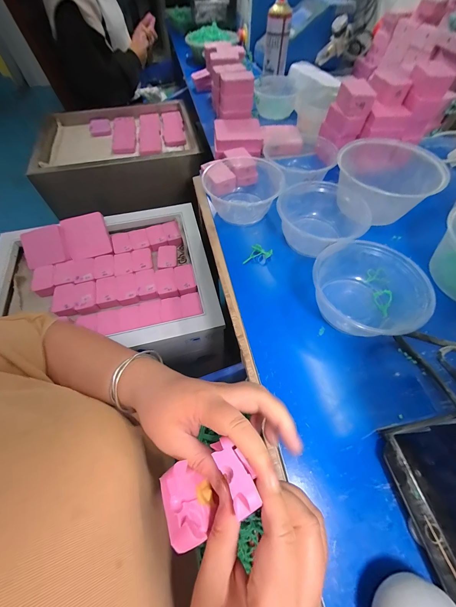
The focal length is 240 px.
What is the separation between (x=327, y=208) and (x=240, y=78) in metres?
0.37

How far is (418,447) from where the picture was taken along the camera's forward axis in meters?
0.21

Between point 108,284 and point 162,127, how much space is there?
0.67 metres

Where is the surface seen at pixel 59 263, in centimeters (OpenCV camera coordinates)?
(-41.4, -9.8, 59.0)

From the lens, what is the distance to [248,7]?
829mm

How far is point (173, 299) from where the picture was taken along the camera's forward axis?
0.56 m

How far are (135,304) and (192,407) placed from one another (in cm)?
43.1

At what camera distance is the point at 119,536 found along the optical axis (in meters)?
0.17

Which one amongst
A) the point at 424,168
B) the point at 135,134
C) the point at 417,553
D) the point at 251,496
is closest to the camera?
the point at 251,496

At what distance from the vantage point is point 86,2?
0.68 metres

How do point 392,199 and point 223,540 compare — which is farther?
point 392,199

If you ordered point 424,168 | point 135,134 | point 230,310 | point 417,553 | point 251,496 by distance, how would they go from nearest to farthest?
1. point 251,496
2. point 417,553
3. point 230,310
4. point 424,168
5. point 135,134

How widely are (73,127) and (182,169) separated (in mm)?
465

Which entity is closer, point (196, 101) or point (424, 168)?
point (424, 168)

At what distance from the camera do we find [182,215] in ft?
2.19

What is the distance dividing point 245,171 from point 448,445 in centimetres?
47.5

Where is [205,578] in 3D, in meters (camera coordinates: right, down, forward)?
(-0.013, 0.166, 0.145)

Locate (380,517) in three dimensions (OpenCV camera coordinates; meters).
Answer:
(0.141, 0.198, 0.222)

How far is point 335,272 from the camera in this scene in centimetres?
35.0

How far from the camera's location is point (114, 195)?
0.77 metres

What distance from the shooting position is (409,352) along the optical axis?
0.30 meters

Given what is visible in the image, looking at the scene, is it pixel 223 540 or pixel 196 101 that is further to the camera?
pixel 196 101

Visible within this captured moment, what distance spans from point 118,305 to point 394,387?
21.06 inches
